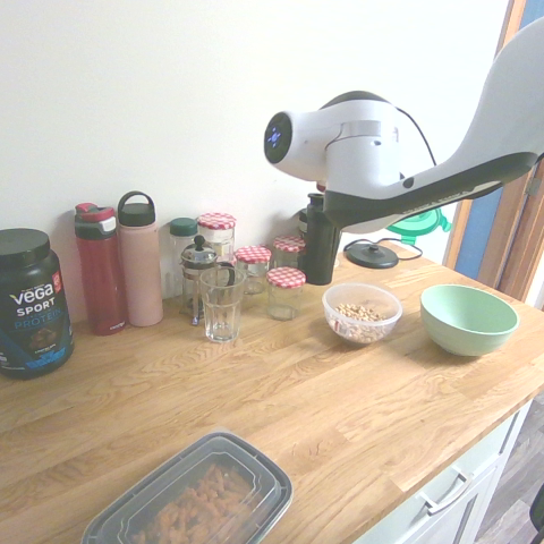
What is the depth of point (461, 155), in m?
0.461
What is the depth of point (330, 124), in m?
0.573
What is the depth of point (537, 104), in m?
0.400
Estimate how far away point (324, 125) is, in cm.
57.5
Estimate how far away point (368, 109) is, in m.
0.558
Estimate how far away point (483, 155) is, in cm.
44.5
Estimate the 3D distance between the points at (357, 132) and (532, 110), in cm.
20.5
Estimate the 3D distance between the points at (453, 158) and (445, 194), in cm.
4.0
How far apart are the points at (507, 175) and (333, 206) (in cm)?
20.3
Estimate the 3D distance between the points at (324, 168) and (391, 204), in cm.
14.4
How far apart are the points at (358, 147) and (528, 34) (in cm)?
20.9
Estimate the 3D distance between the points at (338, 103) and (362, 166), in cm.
9.7
